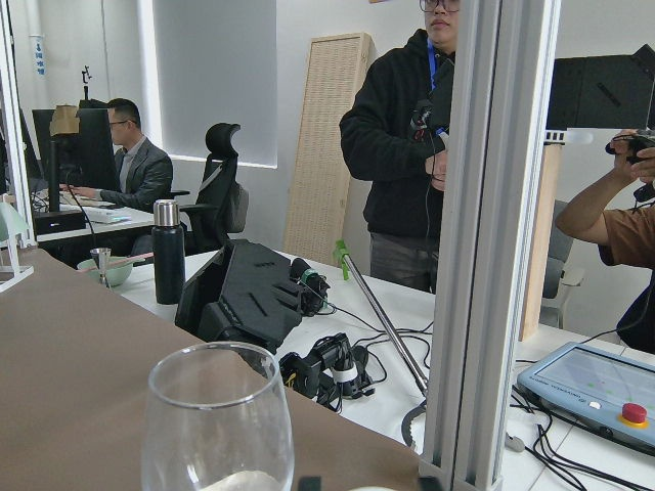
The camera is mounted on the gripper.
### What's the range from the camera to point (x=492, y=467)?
about 15.3 in

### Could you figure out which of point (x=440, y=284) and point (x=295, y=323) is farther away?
point (x=295, y=323)

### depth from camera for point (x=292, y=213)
about 118.2 in

